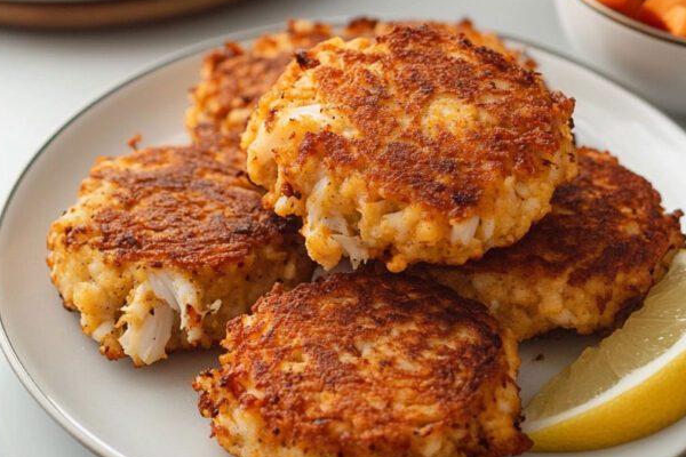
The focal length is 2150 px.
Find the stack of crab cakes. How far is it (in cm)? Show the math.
Position in the image: (381, 209)
Edge pixels: (53, 280), (676, 218)
Size in pixels = sqrt((676 - 53)**2 + (280 - 218)**2) = 626 px
Actual size ~ 17.9 cm
Depth = focal length * actual size / size in pixels = 2150 * 17.9 / 626 = 61.5 cm
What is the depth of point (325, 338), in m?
0.590
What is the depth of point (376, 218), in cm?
59.9
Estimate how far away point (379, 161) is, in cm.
60.6
